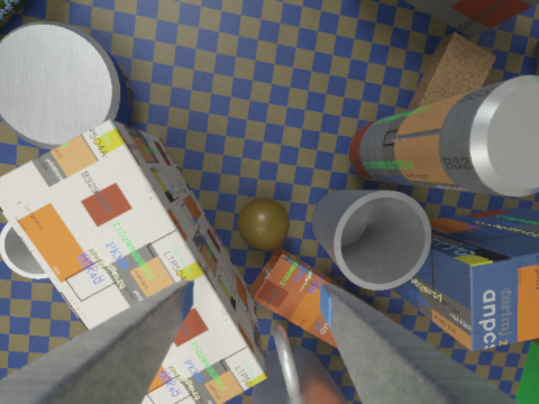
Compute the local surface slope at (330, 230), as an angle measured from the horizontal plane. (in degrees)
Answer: ~86 deg.
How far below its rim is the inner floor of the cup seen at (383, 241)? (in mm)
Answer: ~70 mm.
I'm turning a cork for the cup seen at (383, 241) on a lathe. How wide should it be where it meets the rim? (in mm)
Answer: ~60 mm.
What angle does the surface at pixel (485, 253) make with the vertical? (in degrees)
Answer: ~0 deg.
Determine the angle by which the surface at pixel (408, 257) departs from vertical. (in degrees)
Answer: ~5 deg.
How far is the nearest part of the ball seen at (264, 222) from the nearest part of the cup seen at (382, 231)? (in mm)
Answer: ~23 mm.
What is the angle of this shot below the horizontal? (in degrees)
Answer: ~79 deg.
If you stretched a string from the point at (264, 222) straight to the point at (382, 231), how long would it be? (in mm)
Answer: ~104 mm.
